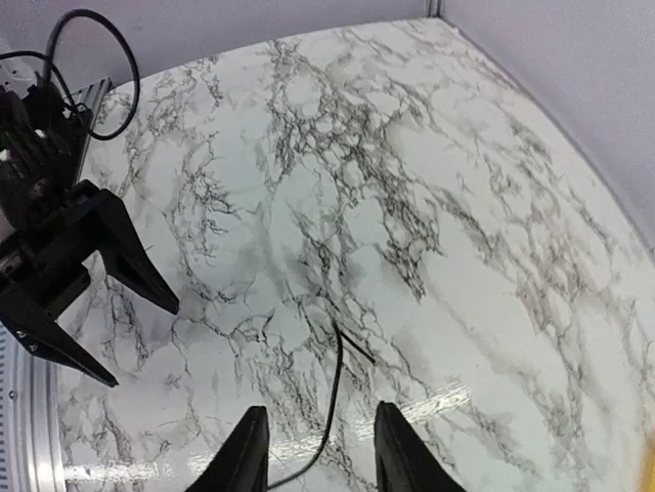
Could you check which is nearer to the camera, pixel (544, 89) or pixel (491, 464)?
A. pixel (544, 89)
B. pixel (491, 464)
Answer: B
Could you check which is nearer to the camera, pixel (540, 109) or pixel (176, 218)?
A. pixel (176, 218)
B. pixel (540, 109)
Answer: A
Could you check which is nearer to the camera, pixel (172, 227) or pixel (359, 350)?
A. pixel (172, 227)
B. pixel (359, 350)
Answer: B
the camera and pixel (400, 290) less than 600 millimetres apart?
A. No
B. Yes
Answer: B
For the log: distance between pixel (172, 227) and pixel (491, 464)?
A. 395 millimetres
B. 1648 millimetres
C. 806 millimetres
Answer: A
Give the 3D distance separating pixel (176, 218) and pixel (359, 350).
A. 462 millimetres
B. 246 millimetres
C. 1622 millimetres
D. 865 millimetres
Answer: B
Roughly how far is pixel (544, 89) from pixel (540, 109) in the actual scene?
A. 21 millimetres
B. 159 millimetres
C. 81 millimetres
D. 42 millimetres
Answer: D
